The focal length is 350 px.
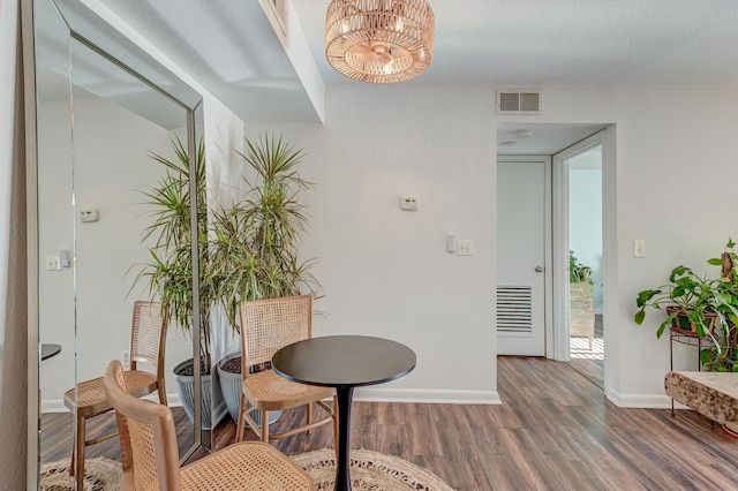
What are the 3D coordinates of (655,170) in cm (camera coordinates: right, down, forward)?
(216, -57, 261)

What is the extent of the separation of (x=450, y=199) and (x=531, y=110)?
3.01 ft

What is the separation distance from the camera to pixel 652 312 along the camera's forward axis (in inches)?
102

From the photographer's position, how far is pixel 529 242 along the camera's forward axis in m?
3.64

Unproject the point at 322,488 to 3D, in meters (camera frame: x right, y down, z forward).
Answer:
(-0.22, 1.16, 1.66)

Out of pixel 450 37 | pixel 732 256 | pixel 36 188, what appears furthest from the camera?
pixel 732 256

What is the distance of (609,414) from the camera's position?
2455mm

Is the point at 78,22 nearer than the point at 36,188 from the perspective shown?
No

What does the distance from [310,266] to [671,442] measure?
8.40ft

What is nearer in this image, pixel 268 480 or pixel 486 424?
pixel 268 480

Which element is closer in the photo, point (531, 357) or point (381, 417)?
point (381, 417)

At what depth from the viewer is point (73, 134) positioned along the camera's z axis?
1.13 m

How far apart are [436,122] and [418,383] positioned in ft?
6.51

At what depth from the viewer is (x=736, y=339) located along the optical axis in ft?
7.52

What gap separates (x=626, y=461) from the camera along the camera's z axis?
6.30 ft

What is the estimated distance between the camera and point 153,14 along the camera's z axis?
1398mm

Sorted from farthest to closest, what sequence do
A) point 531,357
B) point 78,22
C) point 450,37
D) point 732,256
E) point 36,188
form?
point 531,357, point 732,256, point 450,37, point 78,22, point 36,188

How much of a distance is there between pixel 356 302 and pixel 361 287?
120 millimetres

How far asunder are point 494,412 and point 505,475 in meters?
0.71

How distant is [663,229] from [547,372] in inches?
60.8

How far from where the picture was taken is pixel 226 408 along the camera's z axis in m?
2.36

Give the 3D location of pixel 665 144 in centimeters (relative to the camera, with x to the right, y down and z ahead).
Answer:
(223, -76, 261)

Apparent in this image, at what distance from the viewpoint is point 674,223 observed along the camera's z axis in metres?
2.60
